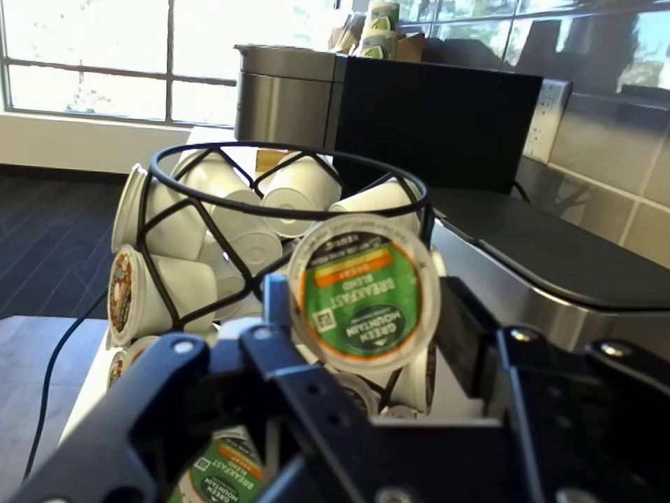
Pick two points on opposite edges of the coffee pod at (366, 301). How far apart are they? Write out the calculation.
Real size ≈ 5.0 cm
Opposite edges: (352, 212), (378, 372)
Size in the image = √((378 − 352)² + (372 − 212)²) = 162 px
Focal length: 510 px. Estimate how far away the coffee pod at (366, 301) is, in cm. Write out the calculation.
Distance from the camera = focal length × real size / size in the image = 510 × 5.0 / 162 = 15.7 cm
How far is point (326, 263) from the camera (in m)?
0.16
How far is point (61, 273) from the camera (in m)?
2.64
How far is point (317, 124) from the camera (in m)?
0.67
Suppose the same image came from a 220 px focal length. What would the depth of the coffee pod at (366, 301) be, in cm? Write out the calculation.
Distance from the camera = focal length × real size / size in the image = 220 × 5.0 / 162 = 6.8 cm
